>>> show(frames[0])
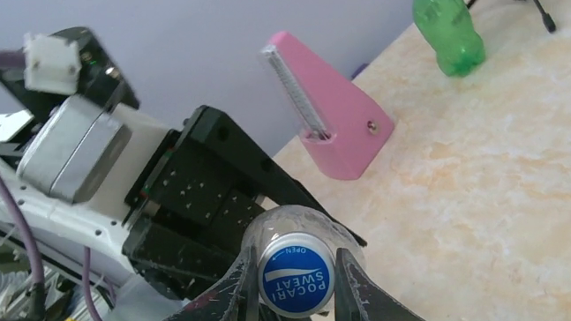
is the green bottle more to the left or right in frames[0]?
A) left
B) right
B) right
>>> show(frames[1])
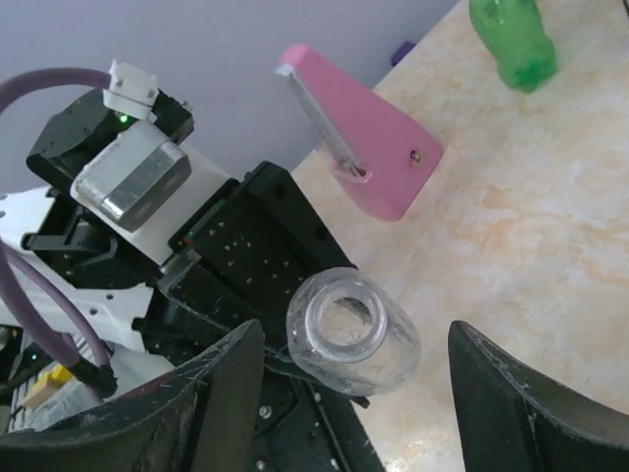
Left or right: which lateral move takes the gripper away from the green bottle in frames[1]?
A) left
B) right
A) left
